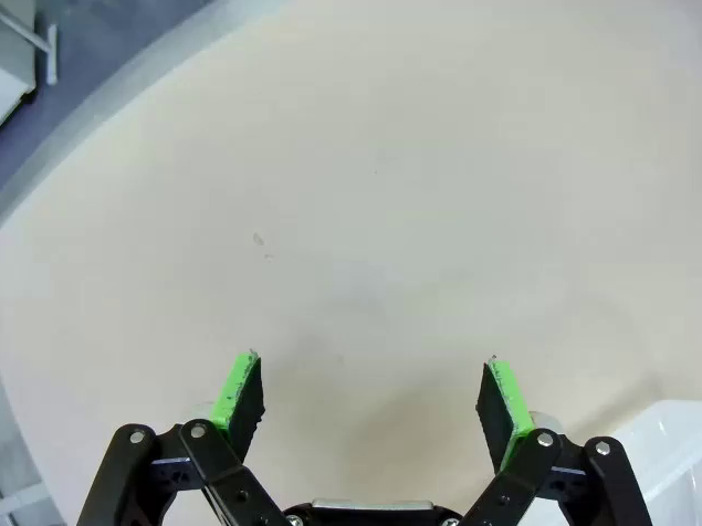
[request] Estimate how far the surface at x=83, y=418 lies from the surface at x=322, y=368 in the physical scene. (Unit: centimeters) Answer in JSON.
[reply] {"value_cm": 21.5}
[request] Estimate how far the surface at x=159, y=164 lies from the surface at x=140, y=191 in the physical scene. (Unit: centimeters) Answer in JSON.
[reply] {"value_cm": 2.6}
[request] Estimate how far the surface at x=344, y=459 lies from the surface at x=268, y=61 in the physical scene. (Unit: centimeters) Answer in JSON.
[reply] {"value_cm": 28.2}
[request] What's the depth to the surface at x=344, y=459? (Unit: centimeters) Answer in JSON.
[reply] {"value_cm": 22.8}
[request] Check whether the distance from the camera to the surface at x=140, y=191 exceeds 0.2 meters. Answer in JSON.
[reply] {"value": true}
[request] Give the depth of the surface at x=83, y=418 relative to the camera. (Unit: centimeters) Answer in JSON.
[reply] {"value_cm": 26.1}
